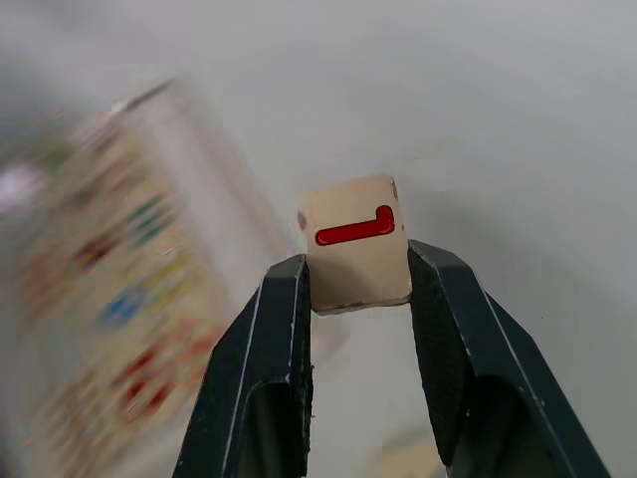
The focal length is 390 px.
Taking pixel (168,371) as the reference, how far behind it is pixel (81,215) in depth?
Approximately 0.042m
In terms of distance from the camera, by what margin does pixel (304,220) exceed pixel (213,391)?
Approximately 0.043m
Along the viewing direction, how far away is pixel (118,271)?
Approximately 0.188m
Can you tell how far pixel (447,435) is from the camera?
Approximately 0.068m
